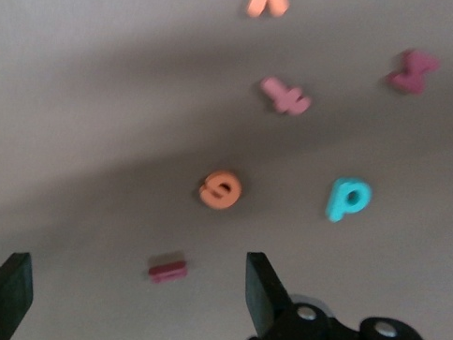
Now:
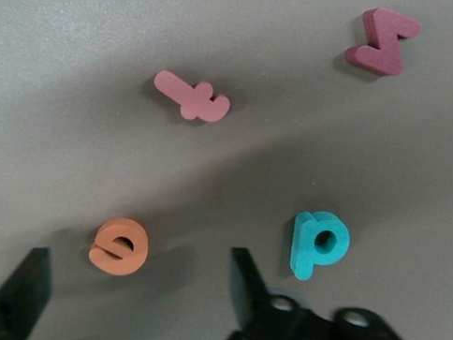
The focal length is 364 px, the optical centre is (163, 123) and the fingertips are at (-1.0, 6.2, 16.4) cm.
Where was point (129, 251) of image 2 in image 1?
[227, 193]
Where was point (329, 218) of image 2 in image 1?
[358, 183]
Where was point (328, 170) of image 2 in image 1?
[362, 151]
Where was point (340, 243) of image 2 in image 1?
[362, 200]
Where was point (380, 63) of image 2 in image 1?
[409, 86]
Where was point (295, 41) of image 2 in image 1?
[356, 65]
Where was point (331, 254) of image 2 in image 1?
[356, 206]
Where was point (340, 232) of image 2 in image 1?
[363, 192]
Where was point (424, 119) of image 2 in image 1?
[430, 123]
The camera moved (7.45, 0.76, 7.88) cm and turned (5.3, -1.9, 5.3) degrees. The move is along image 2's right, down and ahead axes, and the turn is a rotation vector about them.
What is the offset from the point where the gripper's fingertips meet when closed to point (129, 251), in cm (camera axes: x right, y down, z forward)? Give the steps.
Same point in image 1: (227, 193)
Lens distortion: small
Without the rotation = (227, 193) rotated by (-5.3, 1.9, -5.3) degrees = (249, 222)
Parallax in x = 249 - 129 = 120 px
Pixels from centre = 249 - 163 = 86 px
Depth = (focal length · move right - pixels from centre · move ahead) / parallax = (364 · 7.45 - 86 · 7.88) / 120 = (2711.8 - 677.68) / 120 = 2034.12 / 120 = 17.0 cm
Right of the camera = (x - centre x) · depth / focal length = (129 - 163) · 17.0 / 364 = -1.6 cm
Down from the camera = (y - centre y) · depth / focal length = (251 - 123) · 17.0 / 364 = 6.0 cm
Offset = (right, down, depth) - fingertips = (-1.6, 6.0, 17.0) - (-1.0, 6.2, 16.4) = (-0.6, -0.2, 0.6) cm
Would closing now pinch that exact spot? yes
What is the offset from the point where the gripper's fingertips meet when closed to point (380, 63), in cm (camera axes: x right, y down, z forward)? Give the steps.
Same point in image 1: (409, 86)
Lens distortion: small
Without the rotation = (409, 86) rotated by (-5.3, 1.9, -5.3) degrees = (422, 96)
Parallax in x = 422 - 380 = 42 px
Pixels from centre = 422 - 163 = 259 px
Depth = (focal length · move right - pixels from centre · move ahead) / parallax = (364 · 7.45 - 259 · 7.88) / 42 = (2711.8 - 2040.92) / 42 = 670.88 / 42 = 16.0 cm
Right of the camera ≈ 9.7 cm
Down from the camera ≈ -2.7 cm
Offset = (right, down, depth) - fingertips = (9.7, -2.7, 16.0) - (-1.0, 6.2, 16.4) = (10.7, -8.9, -0.4) cm
Would closing now pinch that exact spot? no
